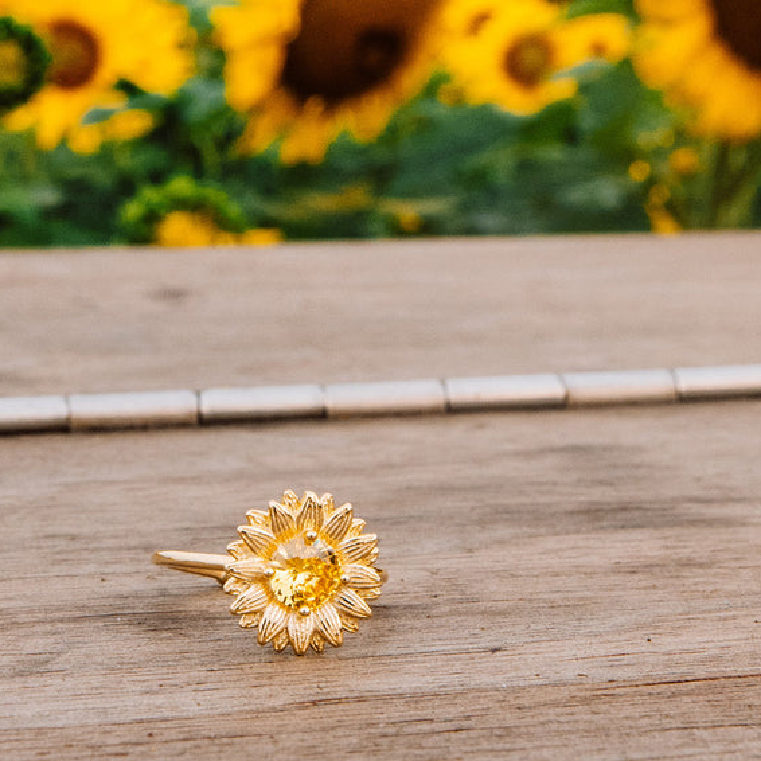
Report the longest visible dimension of the ring shank at (205, 564).
Answer:
2.1 cm, roughly.
Estimate how far from the lens the gold sunflower ring at (293, 572) is.
Answer:
The camera is 14.3 cm from the gold sunflower ring at (293, 572).
